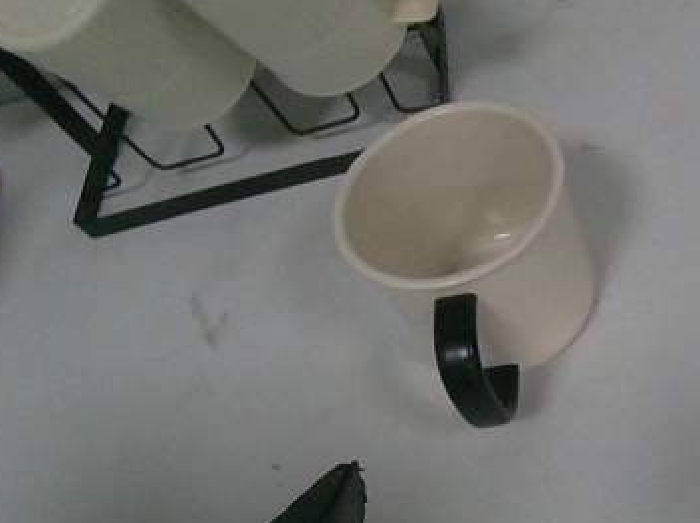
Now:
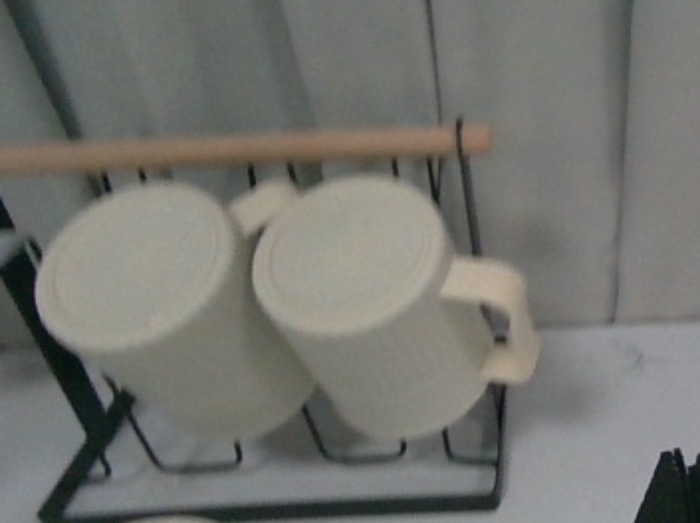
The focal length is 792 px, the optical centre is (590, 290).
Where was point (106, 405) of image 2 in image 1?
[98, 129]
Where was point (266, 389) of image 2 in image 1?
[205, 67]
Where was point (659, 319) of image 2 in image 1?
out of view
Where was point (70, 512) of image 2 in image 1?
[101, 216]
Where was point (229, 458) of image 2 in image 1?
[213, 149]
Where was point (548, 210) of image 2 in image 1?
out of view
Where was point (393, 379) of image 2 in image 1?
[304, 30]
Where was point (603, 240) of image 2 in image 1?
out of view
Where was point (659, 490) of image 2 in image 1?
on the gripper
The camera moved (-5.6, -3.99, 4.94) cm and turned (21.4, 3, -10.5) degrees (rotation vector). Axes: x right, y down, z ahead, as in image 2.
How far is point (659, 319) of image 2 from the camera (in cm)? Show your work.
Match in image 1: out of view, so can't triangulate
Depth ≈ 52.0 cm
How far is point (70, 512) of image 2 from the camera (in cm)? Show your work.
Match in image 1: (101, 216)
Lens distortion: too large to triangulate
Depth ≈ 39.6 cm
